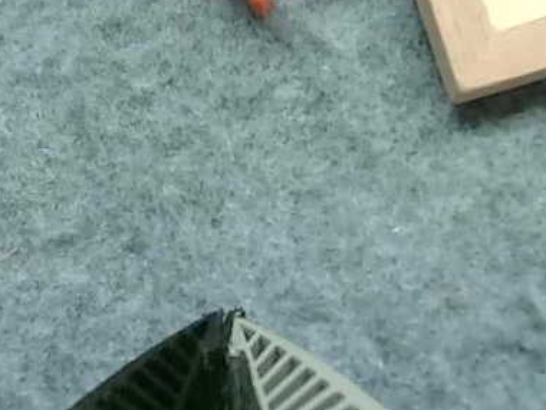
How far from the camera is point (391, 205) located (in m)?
0.132

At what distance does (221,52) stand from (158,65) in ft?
0.046

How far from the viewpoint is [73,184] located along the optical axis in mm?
139

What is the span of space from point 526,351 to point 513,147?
40 mm

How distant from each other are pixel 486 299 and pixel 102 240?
79 mm

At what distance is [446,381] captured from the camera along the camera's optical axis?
12.4 cm

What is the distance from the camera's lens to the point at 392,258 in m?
0.130

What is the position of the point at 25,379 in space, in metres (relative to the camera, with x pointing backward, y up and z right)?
(-0.135, -0.037, -0.053)

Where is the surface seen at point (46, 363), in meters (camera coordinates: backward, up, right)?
(-0.135, -0.034, -0.048)

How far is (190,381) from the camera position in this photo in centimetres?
10.4

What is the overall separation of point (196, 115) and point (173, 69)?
0.011 m

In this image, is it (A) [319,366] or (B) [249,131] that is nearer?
(A) [319,366]

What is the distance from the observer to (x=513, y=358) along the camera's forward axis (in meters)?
0.124

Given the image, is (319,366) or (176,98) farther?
(176,98)

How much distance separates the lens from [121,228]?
0.137 meters

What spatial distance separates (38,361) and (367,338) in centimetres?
6.9

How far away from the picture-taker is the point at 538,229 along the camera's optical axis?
128 millimetres

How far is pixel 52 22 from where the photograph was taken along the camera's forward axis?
0.145 meters

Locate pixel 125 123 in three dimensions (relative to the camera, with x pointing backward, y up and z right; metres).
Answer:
(-0.140, 0.018, -0.032)
